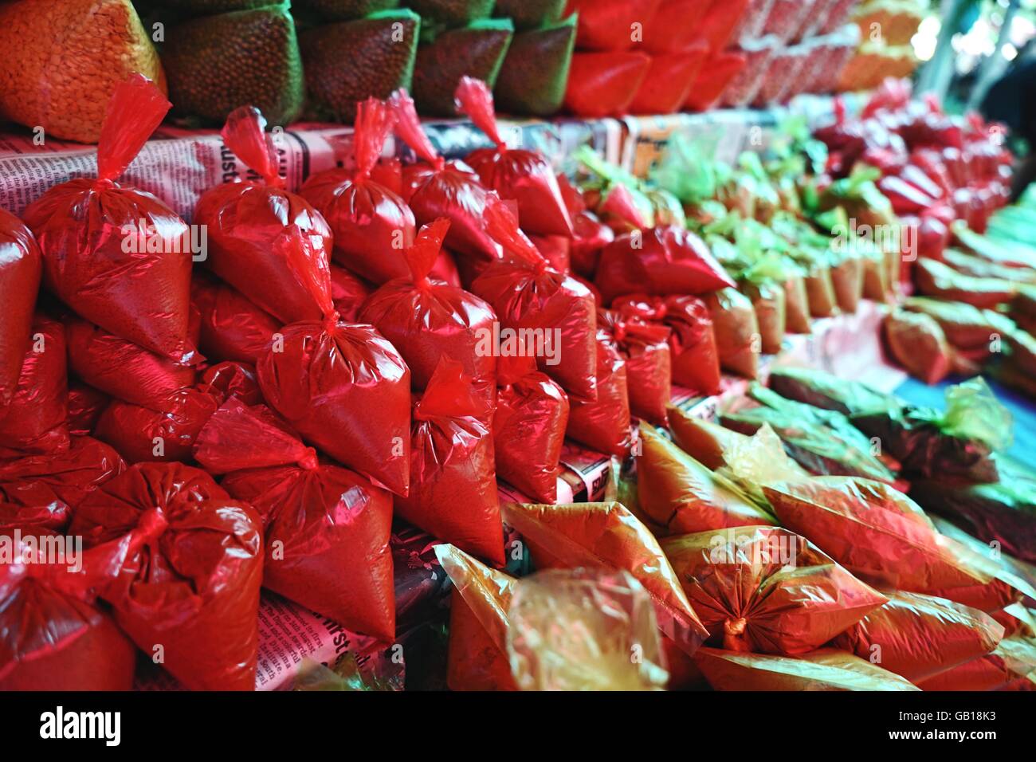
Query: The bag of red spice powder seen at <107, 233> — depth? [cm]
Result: about 64.6 cm
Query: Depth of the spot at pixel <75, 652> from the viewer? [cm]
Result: about 55.7 cm
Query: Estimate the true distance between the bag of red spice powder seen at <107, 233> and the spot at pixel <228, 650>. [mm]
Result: about 300 mm
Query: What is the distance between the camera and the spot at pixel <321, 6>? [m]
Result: about 0.923 m
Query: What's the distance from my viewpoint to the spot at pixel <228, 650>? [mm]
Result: about 596 mm
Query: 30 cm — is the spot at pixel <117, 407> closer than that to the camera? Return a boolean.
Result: false
